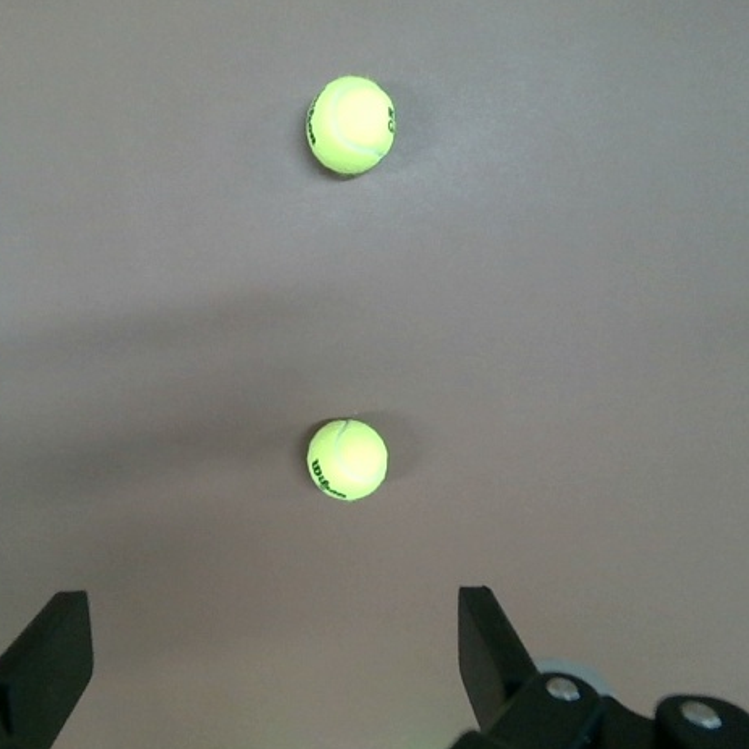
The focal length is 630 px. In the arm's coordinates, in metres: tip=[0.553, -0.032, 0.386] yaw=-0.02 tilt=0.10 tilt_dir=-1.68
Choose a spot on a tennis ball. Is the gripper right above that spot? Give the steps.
Tennis ball: pixel (350, 125)
Spot straight below the gripper: (302, 343)
Error right in the image ≈ 0.038 m
Error up in the image ≈ 0.170 m
Image right, in the arm's axes = (cos(yaw), sin(yaw)) = (cos(-0.02), sin(-0.02)) = (1.000, -0.020)
Image up, in the arm's axes = (-sin(yaw), cos(yaw)) = (0.020, 1.000)
Move = error right * image right + error up * image up = 0.038 * (1.000, -0.020) + 0.170 * (0.020, 1.000) = (0.041, 0.169) m
Target = tip + move = (0.553, -0.032) + (0.041, 0.169) = (0.594, 0.137) m
Length of the move = sqrt(0.041^2 + 0.169^2) = 0.174 m
Lined up (within 0.02 m)? 0.174 >= 0.02, so no
